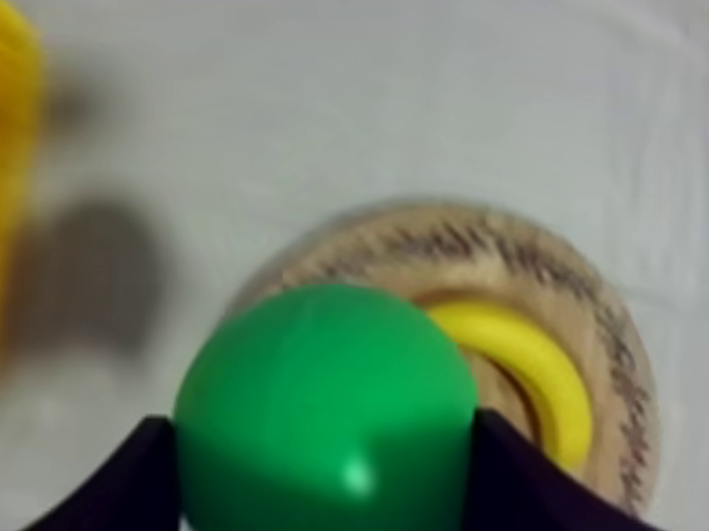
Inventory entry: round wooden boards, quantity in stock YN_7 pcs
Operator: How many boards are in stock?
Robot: There are YN_7 pcs in stock.
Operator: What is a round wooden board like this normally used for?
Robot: Serving or holding food
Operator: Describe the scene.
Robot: A smooth, shiny green object sits between the dark gripper fingers at the bottom of the view. Behind it is a round wooden board with dark markings around its rim and a curved yellow item on it, all on a pale grey surface. Part of something yellow shows at the left edge.
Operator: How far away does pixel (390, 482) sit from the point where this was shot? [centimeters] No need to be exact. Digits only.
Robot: 12
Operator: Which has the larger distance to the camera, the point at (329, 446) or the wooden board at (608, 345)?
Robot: wooden board
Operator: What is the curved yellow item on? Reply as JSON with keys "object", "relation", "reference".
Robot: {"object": "curved yellow item", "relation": "on", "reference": "round wooden board"}
